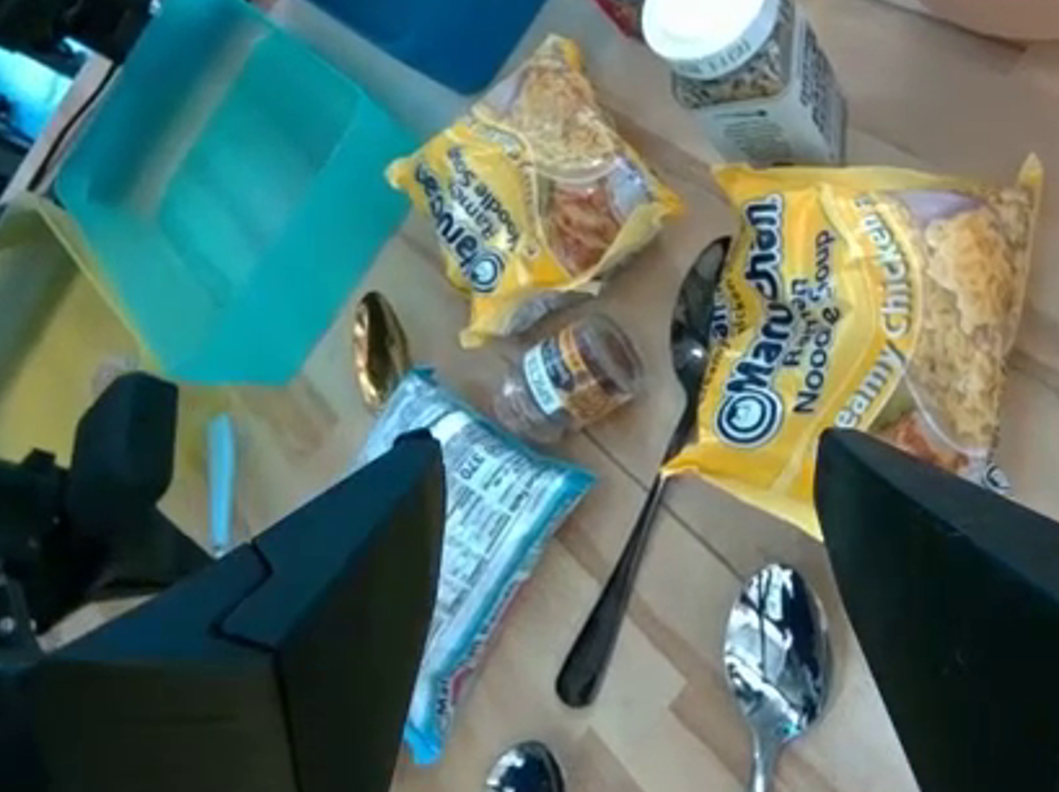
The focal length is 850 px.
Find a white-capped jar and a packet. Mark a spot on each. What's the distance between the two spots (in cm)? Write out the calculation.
White-capped jar: at (726, 27), depth ≈ 27.0 cm
Packet: at (876, 270), depth ≈ 27.4 cm
Difference in the image plane ≈ 9.2 cm
Depth difference = 27.4 - 27.0 = 0.4 cm
Total distance = √(difference in the image plane² + depth difference²) = √(9.2² + 0.4²) = 9.2 cm
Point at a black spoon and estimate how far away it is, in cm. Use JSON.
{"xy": [583, 671], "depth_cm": 35.0}
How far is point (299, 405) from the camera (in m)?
0.489
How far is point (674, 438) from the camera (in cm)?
35.7
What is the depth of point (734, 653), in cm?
30.3
